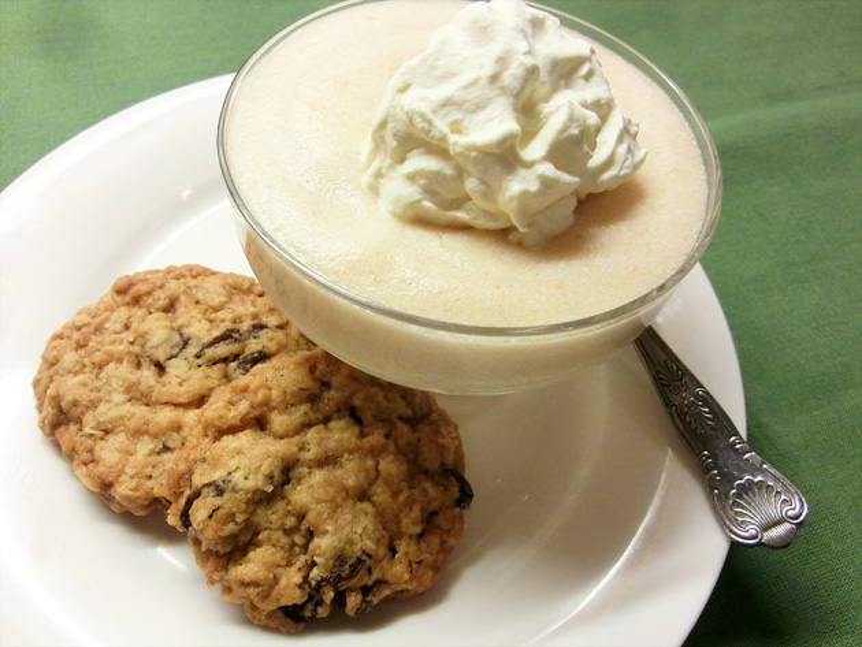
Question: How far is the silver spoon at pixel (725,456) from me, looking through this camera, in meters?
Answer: 0.222 meters

